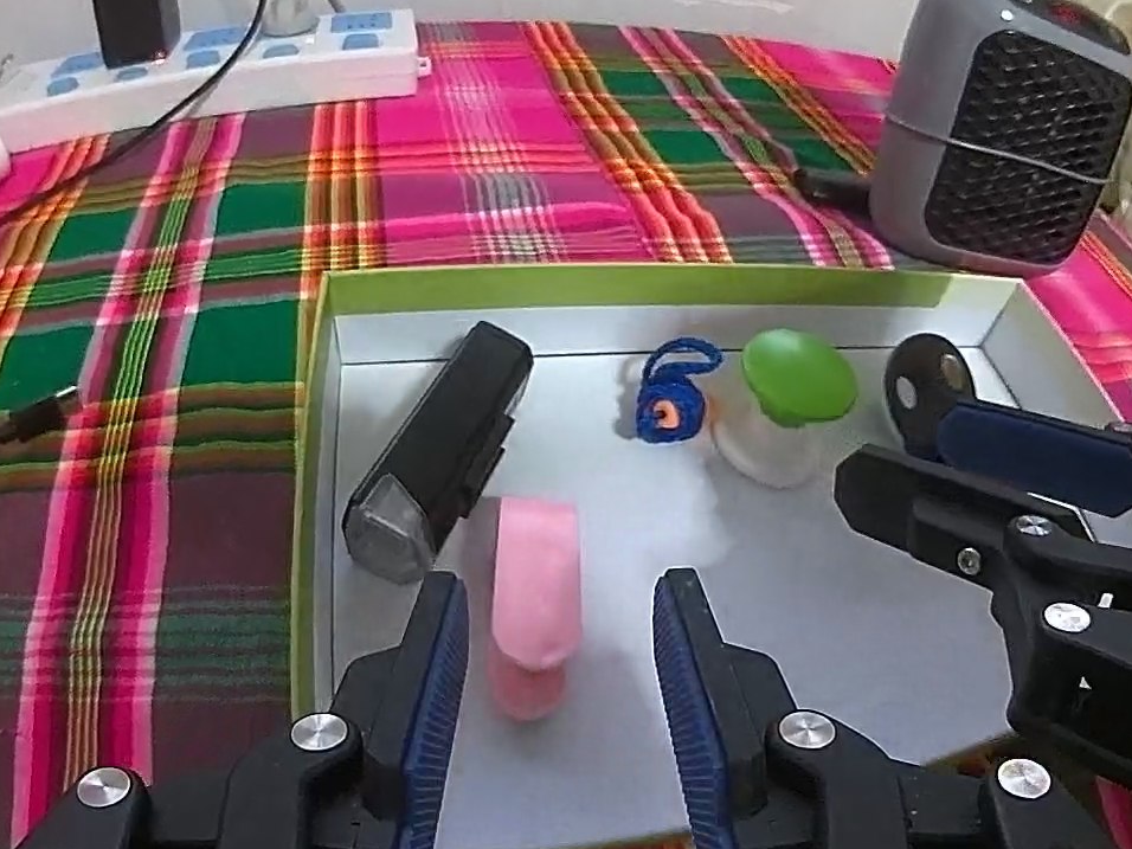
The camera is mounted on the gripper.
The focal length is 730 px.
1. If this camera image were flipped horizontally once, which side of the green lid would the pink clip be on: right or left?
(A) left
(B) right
(B) right
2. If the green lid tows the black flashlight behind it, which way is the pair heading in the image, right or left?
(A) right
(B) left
(A) right
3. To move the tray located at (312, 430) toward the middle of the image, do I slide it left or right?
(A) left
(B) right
(B) right
